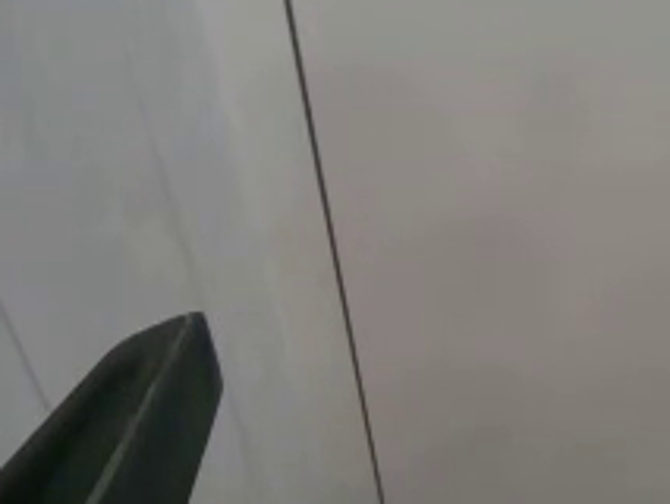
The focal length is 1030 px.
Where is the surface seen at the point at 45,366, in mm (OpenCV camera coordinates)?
(-69, 29, 263)

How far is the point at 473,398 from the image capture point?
52.8 centimetres

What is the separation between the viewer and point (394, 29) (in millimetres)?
417

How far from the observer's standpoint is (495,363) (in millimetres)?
510

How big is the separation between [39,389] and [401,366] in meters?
0.280

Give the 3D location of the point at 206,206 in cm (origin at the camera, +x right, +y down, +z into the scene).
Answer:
(-4.8, -1.6, 41.6)

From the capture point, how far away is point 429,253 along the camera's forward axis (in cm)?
47.6

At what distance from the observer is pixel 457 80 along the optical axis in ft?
1.393

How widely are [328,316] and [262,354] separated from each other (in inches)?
1.70

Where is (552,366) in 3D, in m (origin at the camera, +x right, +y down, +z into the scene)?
(0.109, 0.057, 0.509)

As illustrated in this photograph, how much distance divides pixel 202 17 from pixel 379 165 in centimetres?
9.0

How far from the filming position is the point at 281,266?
498 mm

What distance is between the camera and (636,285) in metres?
0.472

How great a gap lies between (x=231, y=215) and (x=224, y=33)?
73mm

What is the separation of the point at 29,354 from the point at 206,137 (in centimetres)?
18.6

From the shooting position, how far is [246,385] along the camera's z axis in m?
0.460

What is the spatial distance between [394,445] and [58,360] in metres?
0.311

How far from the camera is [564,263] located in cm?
47.0
